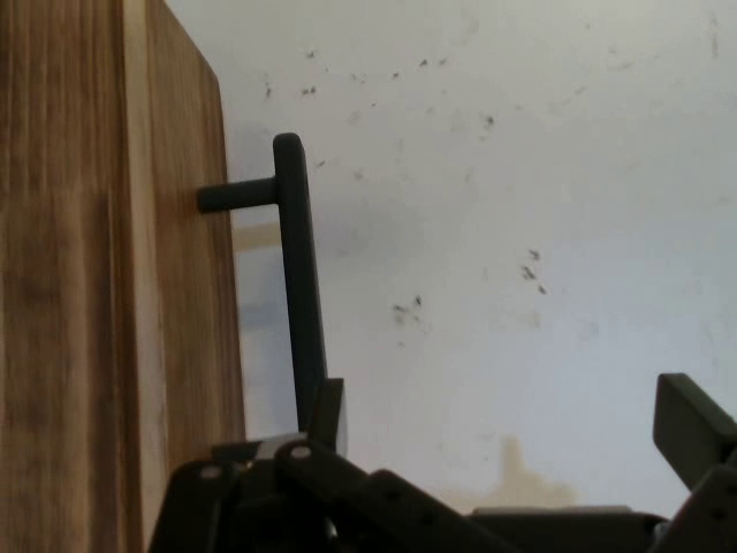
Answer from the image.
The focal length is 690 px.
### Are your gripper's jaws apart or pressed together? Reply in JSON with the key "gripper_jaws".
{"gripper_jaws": "apart"}

### which is nearer, the spot at 86,448 or the spot at 646,25
The spot at 86,448

### is the camera less than 10 cm away from the handle at 297,289
No

### quick q: the spot at 399,345 under 60 cm from the cam?
Yes

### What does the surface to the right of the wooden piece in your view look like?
It is a whitish surface with scattered dark marks and scuffs.

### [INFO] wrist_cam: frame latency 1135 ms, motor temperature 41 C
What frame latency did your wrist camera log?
1135 ms

### Is the spot at 299,190 nearer the camera than the spot at 327,408, or is it the reverse?
The spot at 327,408

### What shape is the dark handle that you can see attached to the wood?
A long, straight bar

